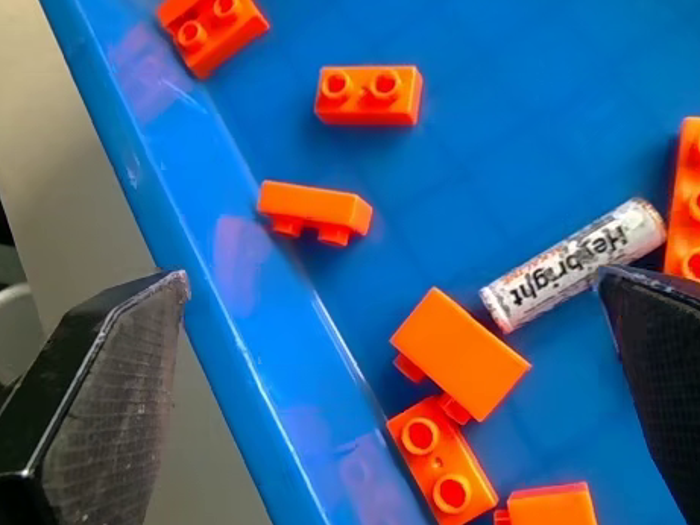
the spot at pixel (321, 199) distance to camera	17.4 cm
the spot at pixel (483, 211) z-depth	17.4 cm
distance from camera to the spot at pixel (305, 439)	12.6 cm
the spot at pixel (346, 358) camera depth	17.2 cm
